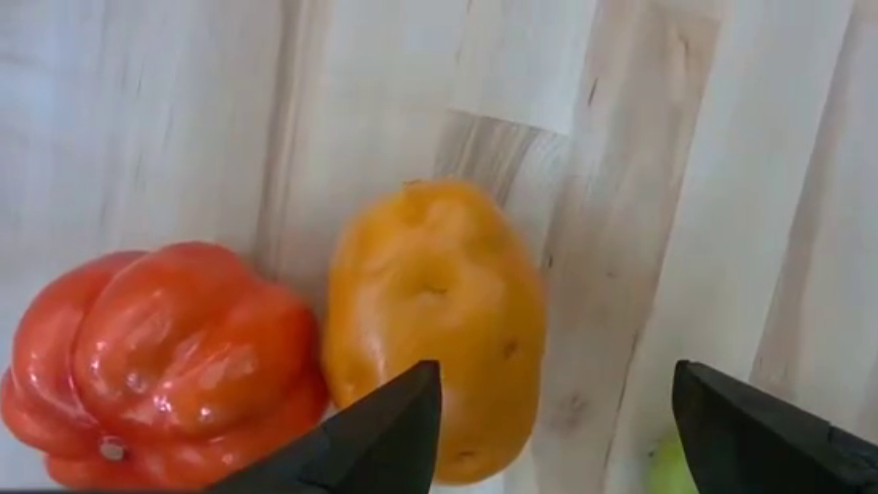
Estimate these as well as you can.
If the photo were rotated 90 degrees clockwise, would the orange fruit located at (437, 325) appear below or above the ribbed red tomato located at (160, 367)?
Below.

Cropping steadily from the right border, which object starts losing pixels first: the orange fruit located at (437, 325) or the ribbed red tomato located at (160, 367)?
The orange fruit.

